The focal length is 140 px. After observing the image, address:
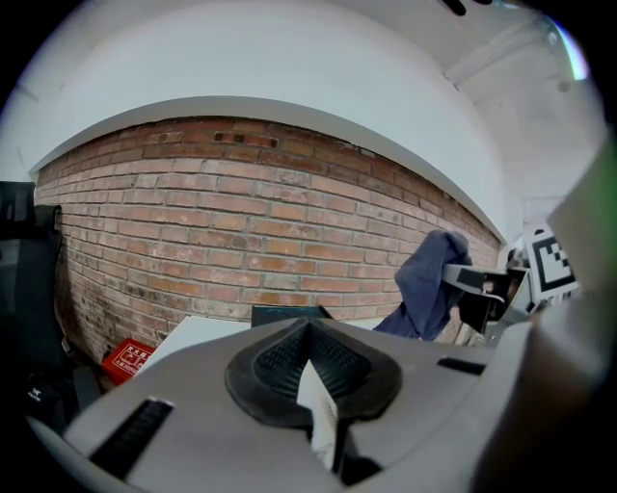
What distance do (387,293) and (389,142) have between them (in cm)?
59.9

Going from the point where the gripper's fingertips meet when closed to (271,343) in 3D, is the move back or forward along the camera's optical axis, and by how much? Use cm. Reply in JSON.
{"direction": "back", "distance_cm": 4.1}

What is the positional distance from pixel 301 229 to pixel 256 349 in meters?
0.428

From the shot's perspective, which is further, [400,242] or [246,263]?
[400,242]

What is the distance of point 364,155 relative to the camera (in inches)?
20.14

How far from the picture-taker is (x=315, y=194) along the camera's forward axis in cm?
47.9

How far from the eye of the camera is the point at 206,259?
16.17 inches

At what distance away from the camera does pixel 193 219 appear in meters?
0.391

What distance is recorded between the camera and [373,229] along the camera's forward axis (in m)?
0.543

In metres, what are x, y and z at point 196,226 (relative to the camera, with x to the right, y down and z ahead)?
(-0.360, -0.063, 0.395)

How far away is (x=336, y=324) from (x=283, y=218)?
1.330 ft

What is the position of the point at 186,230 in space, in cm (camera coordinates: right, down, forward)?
(-39.5, -5.2, 38.8)

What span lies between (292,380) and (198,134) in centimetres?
68.3

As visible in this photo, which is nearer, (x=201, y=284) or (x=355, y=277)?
(x=201, y=284)

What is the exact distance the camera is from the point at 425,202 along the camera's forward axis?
61.4cm

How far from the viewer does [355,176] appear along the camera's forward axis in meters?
0.509

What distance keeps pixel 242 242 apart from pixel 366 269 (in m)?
0.463

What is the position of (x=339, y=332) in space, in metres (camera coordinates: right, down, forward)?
(0.019, 0.054, 0.082)

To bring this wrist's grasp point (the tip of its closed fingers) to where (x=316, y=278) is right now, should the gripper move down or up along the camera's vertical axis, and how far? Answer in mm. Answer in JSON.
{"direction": "down", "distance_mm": 60}

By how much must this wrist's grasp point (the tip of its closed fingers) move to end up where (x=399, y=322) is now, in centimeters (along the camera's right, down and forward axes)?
(13.0, 6.2, 7.6)

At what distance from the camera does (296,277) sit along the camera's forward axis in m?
0.484

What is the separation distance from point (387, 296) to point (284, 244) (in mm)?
499

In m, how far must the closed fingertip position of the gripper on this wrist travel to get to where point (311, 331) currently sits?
0.016

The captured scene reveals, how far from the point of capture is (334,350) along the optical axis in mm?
76

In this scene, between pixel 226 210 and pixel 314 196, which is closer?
pixel 226 210
